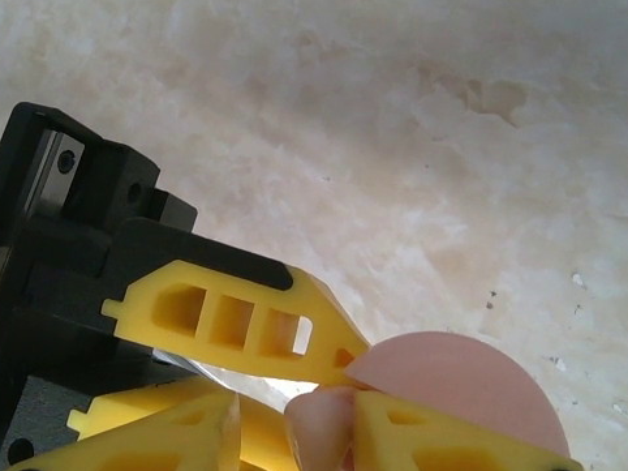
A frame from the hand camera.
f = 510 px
> At what distance from the camera does the round pink charging case near <465, 377> appear? Measure in inches.
About 4.0 inches.
> Depth of the pale pink bean-shaped earbud near <319, 441> from the viewer? Measure in inches.
About 3.7 inches.
> How far do the fingertips need to slide left or right to match up with the round pink charging case near <465, 377>? Measure in inches.
Right 1.3 inches.
